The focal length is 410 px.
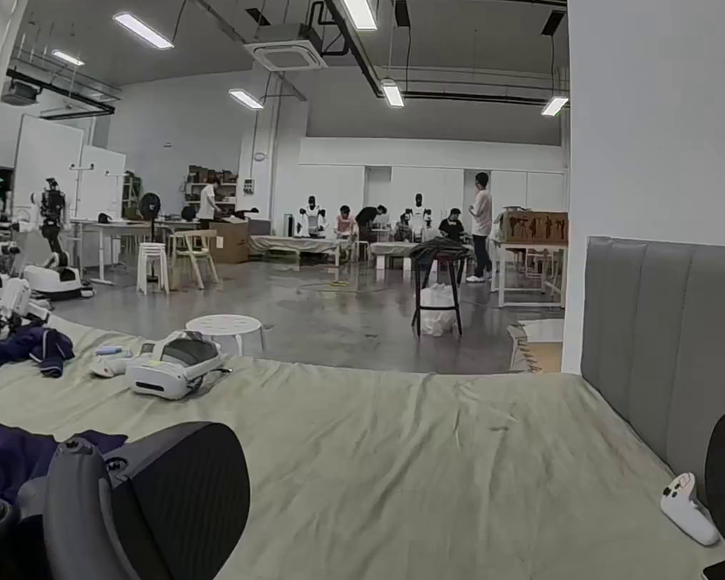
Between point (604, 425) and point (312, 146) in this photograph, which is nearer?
point (604, 425)

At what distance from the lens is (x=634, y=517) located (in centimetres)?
42.7

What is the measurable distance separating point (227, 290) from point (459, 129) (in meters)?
5.301

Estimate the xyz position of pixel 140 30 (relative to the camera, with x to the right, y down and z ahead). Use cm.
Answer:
(-348.7, -340.4, 462.2)

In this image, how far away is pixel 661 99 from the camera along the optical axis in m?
0.601

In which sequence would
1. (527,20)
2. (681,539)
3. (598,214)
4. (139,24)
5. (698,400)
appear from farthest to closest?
(527,20), (139,24), (598,214), (698,400), (681,539)

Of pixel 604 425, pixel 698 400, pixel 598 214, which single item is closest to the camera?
pixel 698 400

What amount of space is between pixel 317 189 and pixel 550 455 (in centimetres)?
751.7

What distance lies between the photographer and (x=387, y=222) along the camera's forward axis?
749.4 cm

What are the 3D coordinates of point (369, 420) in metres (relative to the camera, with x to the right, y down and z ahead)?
(0.005, 0.267, 0.818)

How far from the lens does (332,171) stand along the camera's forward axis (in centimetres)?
770.2

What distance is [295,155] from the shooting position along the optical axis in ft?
25.693

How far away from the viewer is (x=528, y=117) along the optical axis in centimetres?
706.7

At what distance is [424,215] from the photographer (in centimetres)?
736.6

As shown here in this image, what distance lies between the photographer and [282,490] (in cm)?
58.3

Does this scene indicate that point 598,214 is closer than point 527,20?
Yes

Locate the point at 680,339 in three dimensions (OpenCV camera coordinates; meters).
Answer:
(0.481, 0.098, 0.497)

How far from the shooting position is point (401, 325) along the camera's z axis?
3690mm

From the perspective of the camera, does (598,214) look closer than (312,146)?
Yes

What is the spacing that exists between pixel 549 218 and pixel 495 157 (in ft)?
11.720

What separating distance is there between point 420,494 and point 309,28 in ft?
19.827

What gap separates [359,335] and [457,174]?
4.963m

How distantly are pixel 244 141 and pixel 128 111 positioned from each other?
3.322 m
